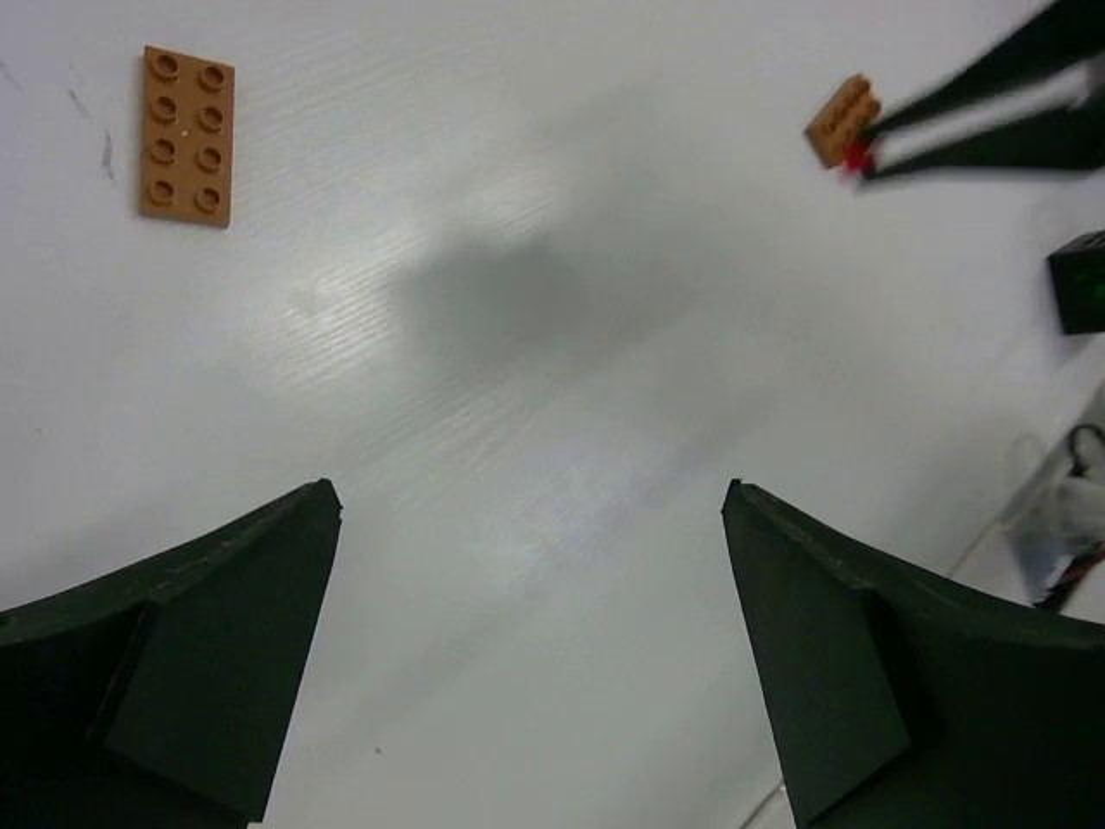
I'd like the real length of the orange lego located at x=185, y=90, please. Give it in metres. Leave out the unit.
0.064
